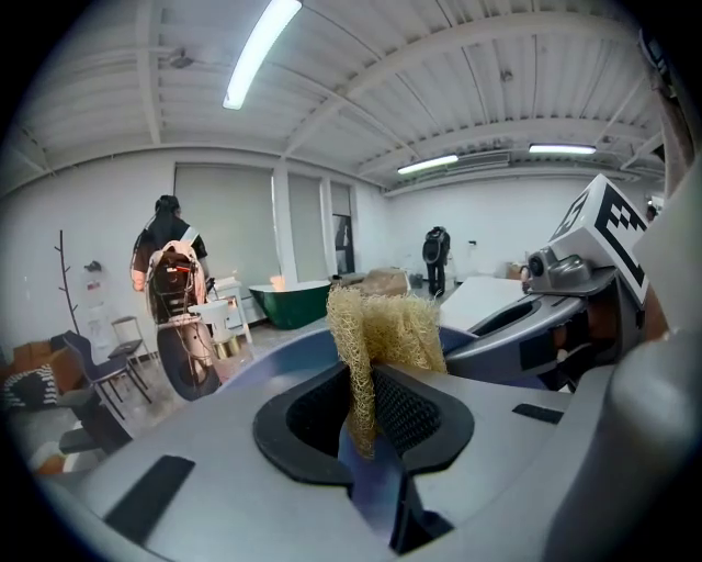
[request] So how far away from us is the scrubber in this picture? (Unit: centimeters) Round it. Tell me briefly. If something is missing from the image, reply absent.
[reply] Looking through the camera, the scrubber is about 9 cm away.
